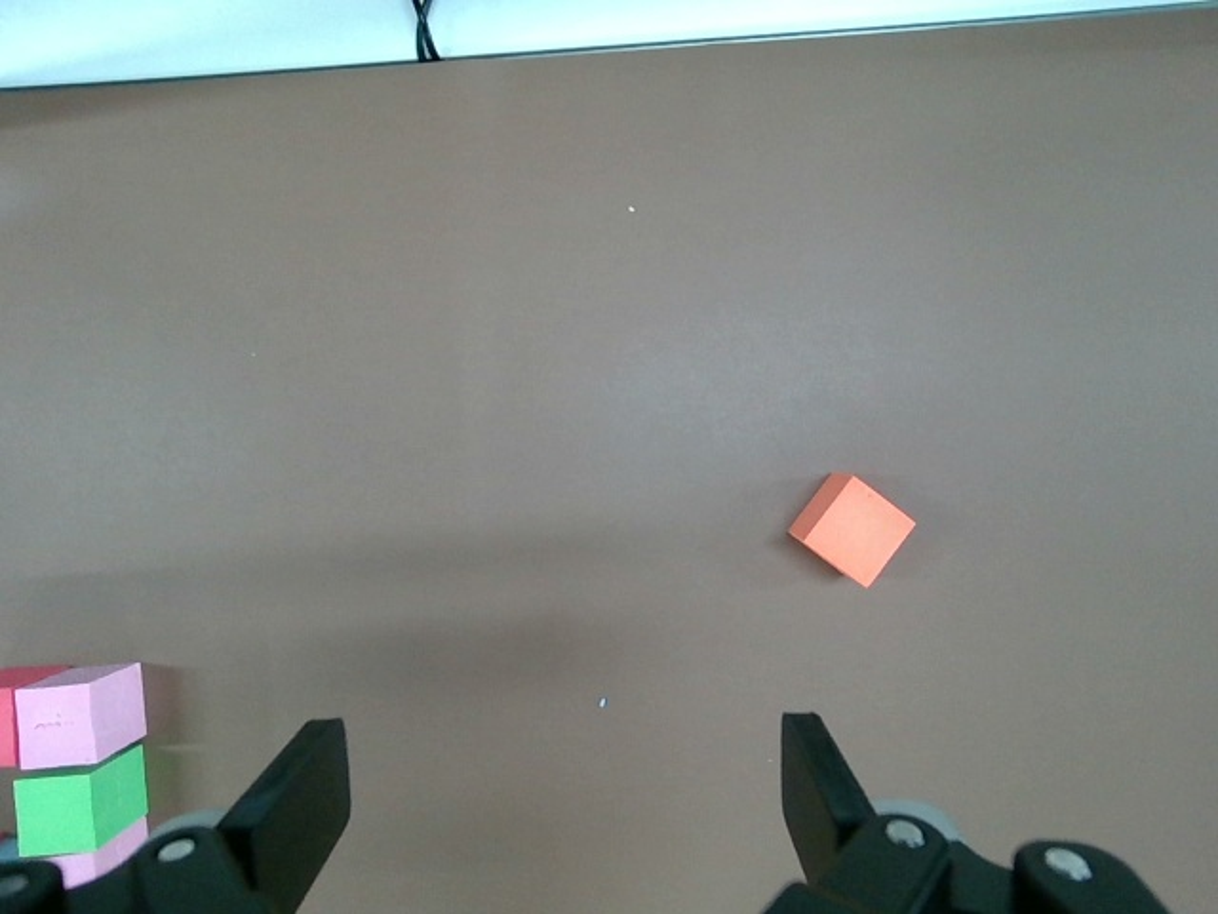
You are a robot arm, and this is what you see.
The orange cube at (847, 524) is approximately 2.8 inches in width.
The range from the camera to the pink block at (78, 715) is 22.1 inches.
